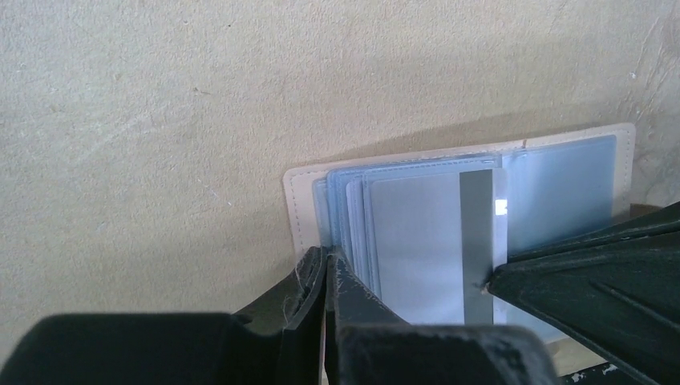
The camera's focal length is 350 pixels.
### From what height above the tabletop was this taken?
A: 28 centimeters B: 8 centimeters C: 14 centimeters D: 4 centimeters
C

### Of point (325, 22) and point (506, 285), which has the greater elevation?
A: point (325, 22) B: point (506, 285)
B

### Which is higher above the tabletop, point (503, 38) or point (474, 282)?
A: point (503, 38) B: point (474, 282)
B

